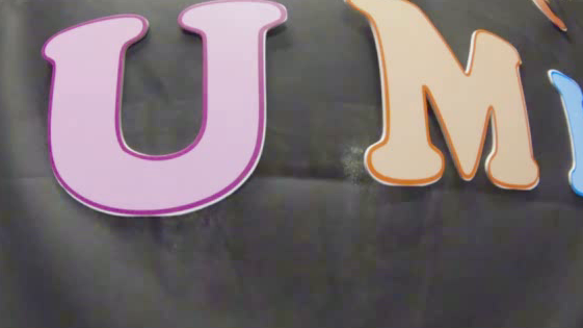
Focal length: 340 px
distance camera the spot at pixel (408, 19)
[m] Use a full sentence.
The spot at pixel (408, 19) lies at roughly 0.402 m from the camera.
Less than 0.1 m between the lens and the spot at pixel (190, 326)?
No.
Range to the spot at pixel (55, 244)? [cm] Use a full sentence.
Seen from the camera, the spot at pixel (55, 244) lies at a depth of 32.1 cm.
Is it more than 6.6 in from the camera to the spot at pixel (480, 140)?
Yes.
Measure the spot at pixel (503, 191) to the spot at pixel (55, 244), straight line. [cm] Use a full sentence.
The distance from the spot at pixel (503, 191) to the spot at pixel (55, 244) is 57.8 cm.
